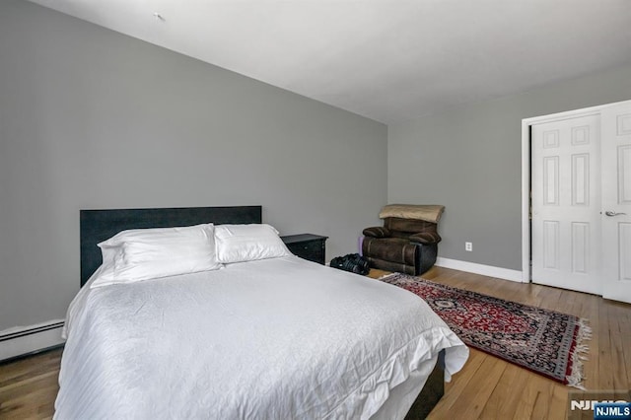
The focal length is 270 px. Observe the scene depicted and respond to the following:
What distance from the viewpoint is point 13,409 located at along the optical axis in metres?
1.50

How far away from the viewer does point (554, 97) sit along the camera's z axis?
133 inches

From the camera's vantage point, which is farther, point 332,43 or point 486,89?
point 486,89

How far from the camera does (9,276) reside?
1963mm

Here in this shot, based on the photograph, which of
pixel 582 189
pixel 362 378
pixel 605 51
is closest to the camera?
pixel 362 378

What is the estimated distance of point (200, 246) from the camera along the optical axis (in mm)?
2119

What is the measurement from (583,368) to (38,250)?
3.92m

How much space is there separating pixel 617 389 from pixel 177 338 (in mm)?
2415

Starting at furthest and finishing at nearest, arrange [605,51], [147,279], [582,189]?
[582,189]
[605,51]
[147,279]

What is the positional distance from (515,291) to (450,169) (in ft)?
6.45

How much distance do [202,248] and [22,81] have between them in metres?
1.76

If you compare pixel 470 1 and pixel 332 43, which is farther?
pixel 332 43

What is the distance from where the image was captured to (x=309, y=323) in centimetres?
116

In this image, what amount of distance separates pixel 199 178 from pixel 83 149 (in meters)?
0.93

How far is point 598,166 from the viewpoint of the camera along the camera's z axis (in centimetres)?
312

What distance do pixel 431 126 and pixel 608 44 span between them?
2.17 m

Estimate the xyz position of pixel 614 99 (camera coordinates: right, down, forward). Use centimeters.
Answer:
(327, -121, 299)

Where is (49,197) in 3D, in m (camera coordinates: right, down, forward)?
(-2.02, -0.09, 2.08)

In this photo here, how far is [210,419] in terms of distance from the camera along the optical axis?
0.74 meters

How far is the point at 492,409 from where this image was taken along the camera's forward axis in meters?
1.49

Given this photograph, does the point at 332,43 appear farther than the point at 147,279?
Yes

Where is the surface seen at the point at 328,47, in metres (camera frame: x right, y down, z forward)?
(0.13, -1.53, 2.60)

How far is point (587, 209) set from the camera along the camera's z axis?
3.22 metres
